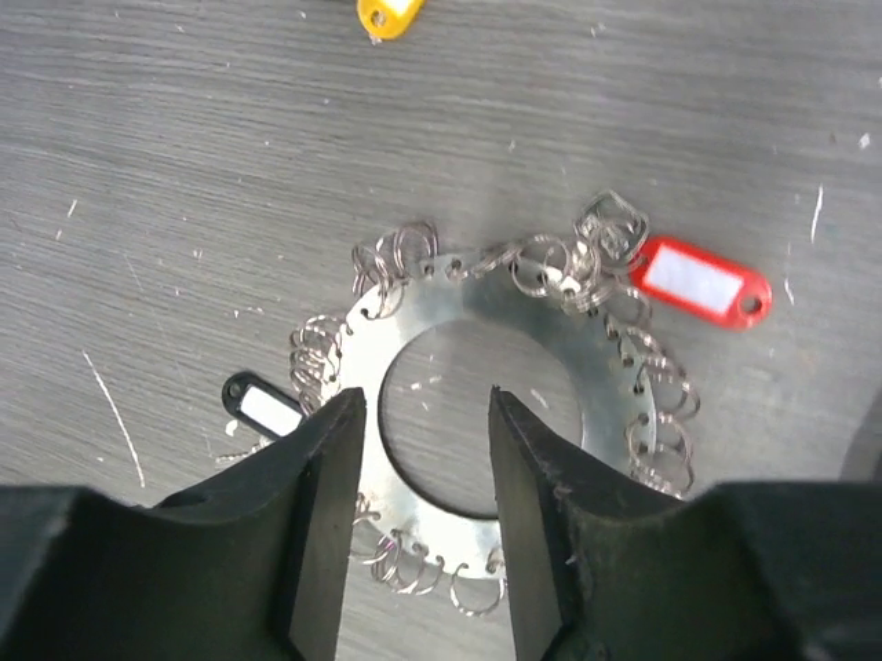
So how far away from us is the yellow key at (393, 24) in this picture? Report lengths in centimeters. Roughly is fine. 20
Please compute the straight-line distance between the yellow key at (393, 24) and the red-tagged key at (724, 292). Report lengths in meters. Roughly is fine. 0.16
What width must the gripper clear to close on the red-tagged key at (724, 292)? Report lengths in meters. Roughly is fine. 0.02
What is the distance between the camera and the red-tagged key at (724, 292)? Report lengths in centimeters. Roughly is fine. 19
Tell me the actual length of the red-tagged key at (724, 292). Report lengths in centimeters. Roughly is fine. 5
